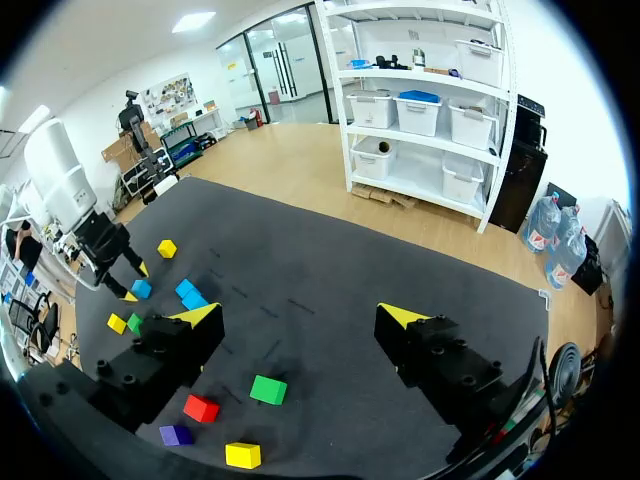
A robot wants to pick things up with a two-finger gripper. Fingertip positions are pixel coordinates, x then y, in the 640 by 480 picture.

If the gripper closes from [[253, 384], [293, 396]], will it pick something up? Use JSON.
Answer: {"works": true}

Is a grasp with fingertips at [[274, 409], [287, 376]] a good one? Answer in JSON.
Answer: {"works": true}

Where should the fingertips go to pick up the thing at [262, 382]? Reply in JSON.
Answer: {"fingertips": [[247, 406], [301, 374]]}

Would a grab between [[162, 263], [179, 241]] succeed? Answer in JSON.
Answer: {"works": true}

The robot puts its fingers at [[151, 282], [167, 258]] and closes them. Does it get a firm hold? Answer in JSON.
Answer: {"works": false, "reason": "finger_hits_object"}

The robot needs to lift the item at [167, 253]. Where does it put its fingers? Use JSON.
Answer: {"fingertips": [[161, 264], [178, 239]]}

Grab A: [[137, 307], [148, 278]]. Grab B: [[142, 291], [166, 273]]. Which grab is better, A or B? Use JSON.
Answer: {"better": "A", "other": "finger_hits_object"}

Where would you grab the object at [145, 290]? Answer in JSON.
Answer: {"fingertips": [[138, 303], [148, 281]]}

